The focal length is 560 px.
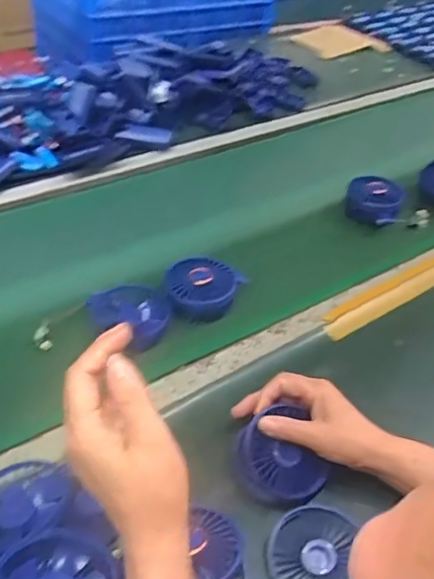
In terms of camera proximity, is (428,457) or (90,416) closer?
(90,416)

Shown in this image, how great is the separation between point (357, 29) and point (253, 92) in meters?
0.567

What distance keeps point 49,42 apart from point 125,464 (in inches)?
63.61

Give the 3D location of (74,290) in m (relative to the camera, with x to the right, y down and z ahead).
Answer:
(-0.211, 0.002, 0.848)

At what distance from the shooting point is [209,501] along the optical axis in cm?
51.0

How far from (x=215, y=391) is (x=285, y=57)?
0.955 metres

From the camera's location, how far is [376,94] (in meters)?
1.205

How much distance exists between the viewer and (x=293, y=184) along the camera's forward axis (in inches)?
42.38

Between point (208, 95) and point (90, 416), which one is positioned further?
point (208, 95)

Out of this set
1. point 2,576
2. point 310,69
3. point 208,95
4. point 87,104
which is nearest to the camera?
point 2,576

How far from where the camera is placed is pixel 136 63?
42.01 inches

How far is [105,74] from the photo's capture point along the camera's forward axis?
1.007 metres

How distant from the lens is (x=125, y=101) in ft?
3.181

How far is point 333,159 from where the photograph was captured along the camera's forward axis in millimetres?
1107

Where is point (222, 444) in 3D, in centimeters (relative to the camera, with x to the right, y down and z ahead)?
(0.5, 15.1, 53.6)

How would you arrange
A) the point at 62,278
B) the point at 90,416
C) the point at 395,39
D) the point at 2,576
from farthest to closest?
the point at 395,39 → the point at 62,278 → the point at 2,576 → the point at 90,416

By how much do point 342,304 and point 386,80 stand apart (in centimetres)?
78.0

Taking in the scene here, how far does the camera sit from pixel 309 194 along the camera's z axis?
107.8cm

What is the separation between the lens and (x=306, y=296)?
0.776 meters

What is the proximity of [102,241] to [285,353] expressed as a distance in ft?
1.224

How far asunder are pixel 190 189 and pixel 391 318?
0.423 metres

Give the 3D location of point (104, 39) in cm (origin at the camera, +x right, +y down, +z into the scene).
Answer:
(-27.6, -61.2, 145.7)

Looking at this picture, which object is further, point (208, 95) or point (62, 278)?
point (208, 95)
